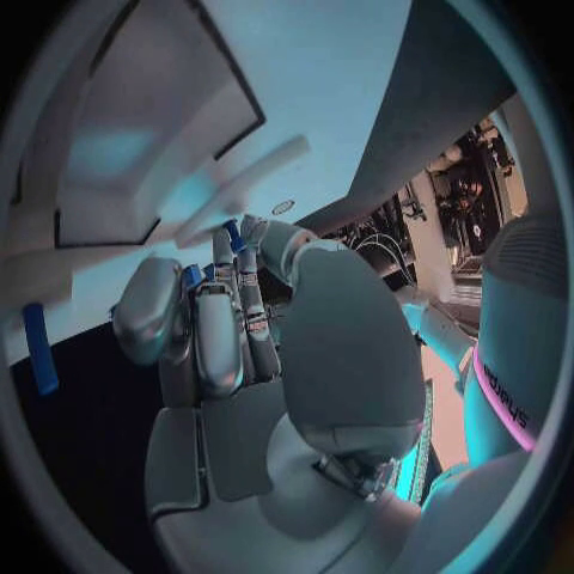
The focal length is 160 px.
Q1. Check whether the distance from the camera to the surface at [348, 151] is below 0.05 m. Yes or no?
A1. no

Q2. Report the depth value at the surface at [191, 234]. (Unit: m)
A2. 0.104 m

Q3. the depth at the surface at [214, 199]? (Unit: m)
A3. 0.090 m

